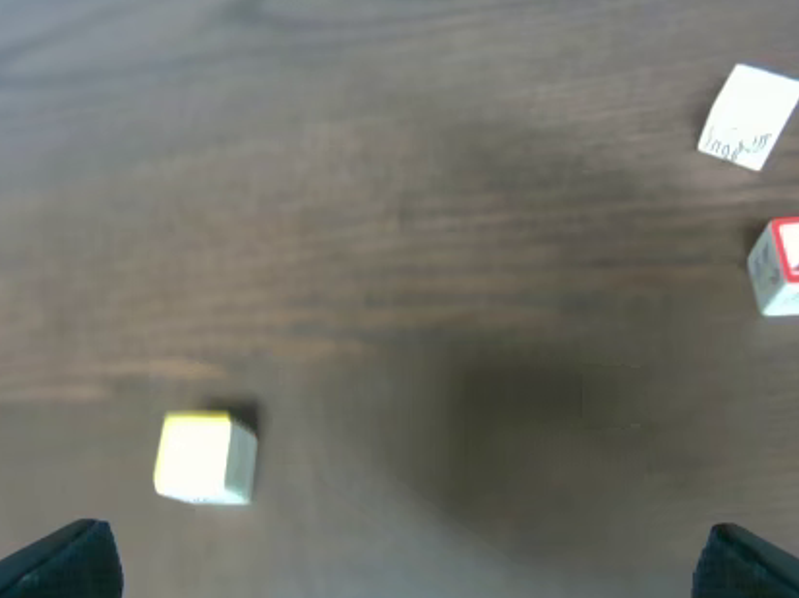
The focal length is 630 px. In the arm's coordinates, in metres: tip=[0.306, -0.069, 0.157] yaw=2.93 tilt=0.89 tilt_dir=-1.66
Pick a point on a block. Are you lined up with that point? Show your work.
Block: pixel (751, 111)
Where the gripper would land, going straight down: (462, 596)
Gap right in the picture ≈ 0.135 m
Gap up in the picture ≈ 0.195 m
Picture right, in the arm's axes = (cos(yaw), sin(yaw)) = (cos(2.93), sin(2.93)) = (-0.978, 0.210)
Picture up, in the arm's axes = (-sin(yaw), cos(yaw)) = (-0.210, -0.978)
Move = gap right * picture right + gap up * picture up = 0.135 * (-0.978, 0.210) + 0.195 * (-0.210, -0.978) = (-0.173, -0.162) m
Target = tip + move = (0.306, -0.069) + (-0.173, -0.162) = (0.133, -0.231) m
Distance to move = sqrt((-0.173)^2 + (-0.162)^2) = 0.237 m
Lined up (within 0.02 m)? 0.237 >= 0.02, so no
